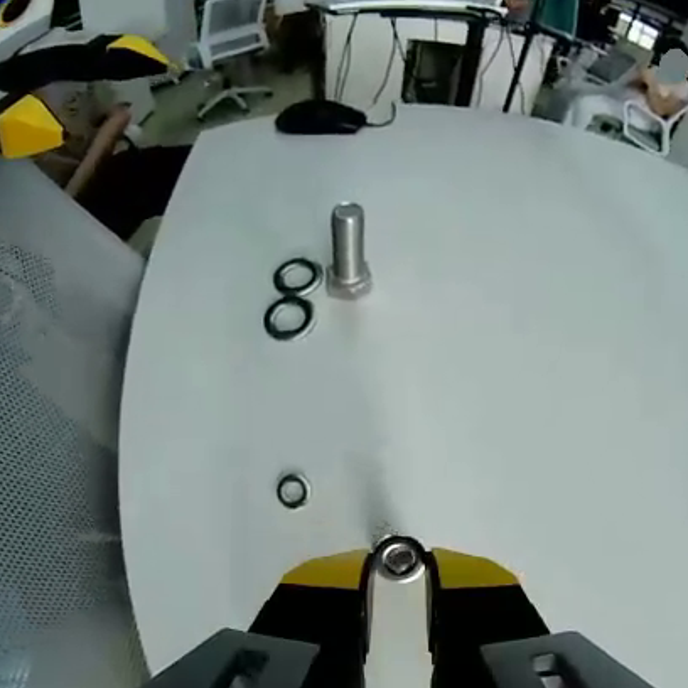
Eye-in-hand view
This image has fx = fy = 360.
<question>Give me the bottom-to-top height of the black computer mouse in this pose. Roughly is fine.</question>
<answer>It's 32 mm tall.</answer>
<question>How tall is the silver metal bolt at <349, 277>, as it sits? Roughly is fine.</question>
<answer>It stands 68 mm high.</answer>
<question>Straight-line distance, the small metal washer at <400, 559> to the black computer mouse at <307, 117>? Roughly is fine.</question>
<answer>About 452 mm, straight-line.</answer>
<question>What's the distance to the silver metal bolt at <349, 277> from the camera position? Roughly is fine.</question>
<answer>227 mm, roughly.</answer>
